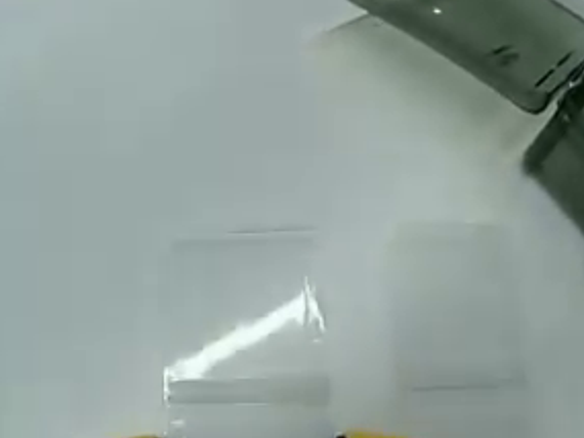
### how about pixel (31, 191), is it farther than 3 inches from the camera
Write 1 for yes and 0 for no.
1

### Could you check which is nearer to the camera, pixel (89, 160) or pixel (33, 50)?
pixel (89, 160)

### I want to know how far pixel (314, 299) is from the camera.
roughly 5.6 inches

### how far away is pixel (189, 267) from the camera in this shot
roughly 5.6 inches

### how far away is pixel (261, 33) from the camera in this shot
roughly 8.3 inches

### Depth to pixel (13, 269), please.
roughly 5.3 inches

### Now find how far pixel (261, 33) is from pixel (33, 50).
roughly 5.0 inches

